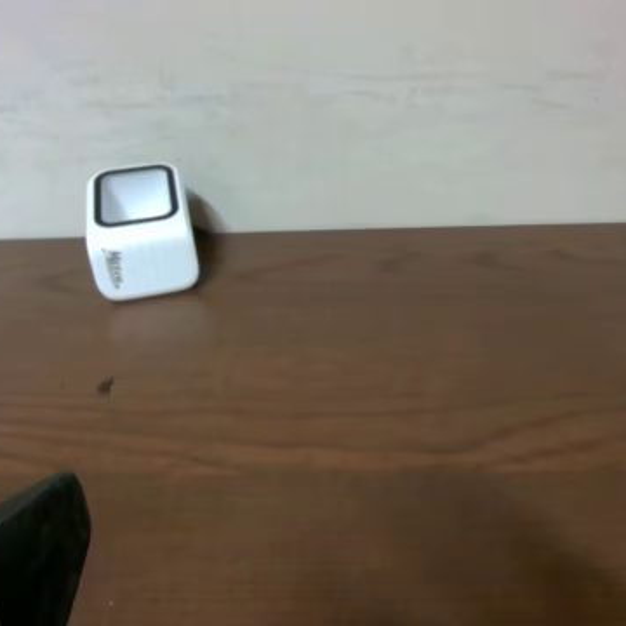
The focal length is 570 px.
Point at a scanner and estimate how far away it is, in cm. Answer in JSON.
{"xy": [143, 230], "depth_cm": 47.6}
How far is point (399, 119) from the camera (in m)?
0.546
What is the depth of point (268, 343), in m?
0.429
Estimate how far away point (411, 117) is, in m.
0.545
